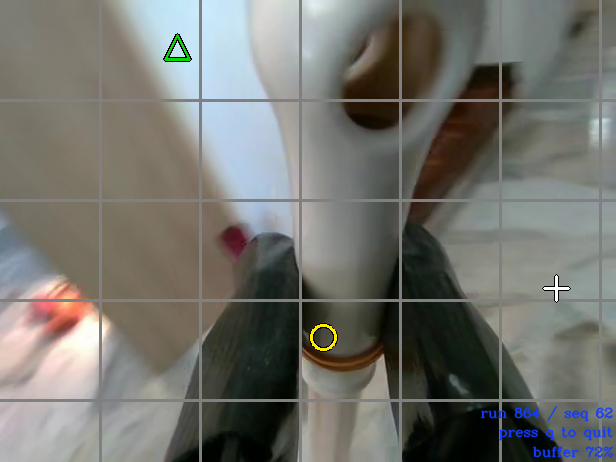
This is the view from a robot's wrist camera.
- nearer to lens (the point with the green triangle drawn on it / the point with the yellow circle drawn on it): The point with the yellow circle drawn on it.
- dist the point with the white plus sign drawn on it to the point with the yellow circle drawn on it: 104.0 cm.
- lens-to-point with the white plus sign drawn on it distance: 93.8 cm.
